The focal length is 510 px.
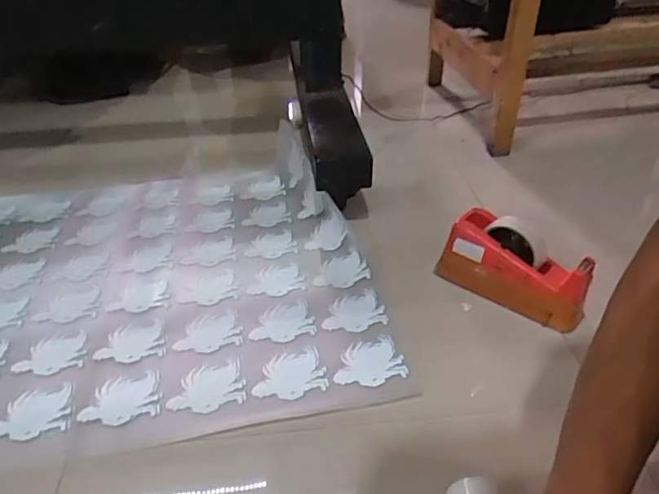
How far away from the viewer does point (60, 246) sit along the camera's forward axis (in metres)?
0.874

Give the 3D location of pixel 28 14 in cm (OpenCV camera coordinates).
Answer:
(-78.4, -60.6, 132.7)

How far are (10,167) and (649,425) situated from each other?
1.310m

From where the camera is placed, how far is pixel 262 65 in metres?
1.744

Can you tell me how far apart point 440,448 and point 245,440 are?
0.696ft

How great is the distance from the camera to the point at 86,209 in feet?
3.193

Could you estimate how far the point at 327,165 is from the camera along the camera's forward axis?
0.786 meters

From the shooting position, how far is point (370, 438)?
1.832 feet

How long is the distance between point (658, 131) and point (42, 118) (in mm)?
1682

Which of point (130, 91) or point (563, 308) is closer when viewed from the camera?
point (563, 308)

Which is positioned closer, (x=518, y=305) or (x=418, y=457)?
(x=418, y=457)

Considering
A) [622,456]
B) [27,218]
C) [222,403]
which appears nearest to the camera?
[622,456]

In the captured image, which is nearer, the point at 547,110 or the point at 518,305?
the point at 518,305

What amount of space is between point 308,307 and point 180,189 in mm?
442

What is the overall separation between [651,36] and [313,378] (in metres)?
1.301

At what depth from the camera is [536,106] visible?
132.7cm

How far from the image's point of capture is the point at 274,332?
69.2 cm

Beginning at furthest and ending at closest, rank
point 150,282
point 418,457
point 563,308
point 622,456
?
point 150,282 → point 563,308 → point 418,457 → point 622,456

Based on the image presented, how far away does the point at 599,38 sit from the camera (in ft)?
4.027

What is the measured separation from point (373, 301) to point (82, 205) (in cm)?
61.6

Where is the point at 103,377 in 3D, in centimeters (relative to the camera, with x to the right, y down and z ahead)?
(-28.2, 16.3, 63.6)

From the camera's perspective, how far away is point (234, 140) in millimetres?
1232

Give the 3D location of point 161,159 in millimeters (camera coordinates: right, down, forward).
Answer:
(-399, -209, 1214)
